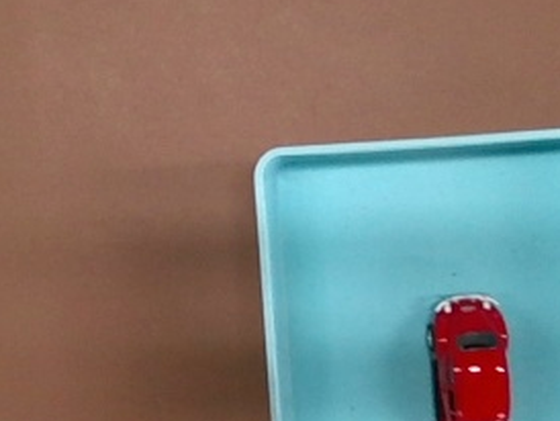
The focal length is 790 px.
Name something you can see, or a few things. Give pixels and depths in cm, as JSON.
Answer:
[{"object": "toy", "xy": [475, 381], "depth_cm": 47.1}]

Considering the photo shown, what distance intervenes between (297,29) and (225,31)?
4.4 cm

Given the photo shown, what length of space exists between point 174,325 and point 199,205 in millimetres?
80

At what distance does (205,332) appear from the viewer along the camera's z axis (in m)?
0.506

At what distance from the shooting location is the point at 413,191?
0.499 metres

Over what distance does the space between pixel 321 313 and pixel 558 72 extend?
0.207 meters

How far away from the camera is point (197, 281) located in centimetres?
50.3

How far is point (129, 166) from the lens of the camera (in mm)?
497

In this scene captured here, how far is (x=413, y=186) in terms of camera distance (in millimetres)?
499

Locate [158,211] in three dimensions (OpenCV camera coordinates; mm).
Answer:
(-78, 1, 499)

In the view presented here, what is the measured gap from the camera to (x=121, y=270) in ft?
1.646

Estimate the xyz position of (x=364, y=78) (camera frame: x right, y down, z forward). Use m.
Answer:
(0.051, -0.080, 0.495)

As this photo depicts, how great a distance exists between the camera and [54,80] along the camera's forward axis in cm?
49.1

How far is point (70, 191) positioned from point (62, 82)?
0.068 metres

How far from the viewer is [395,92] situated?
0.496 meters
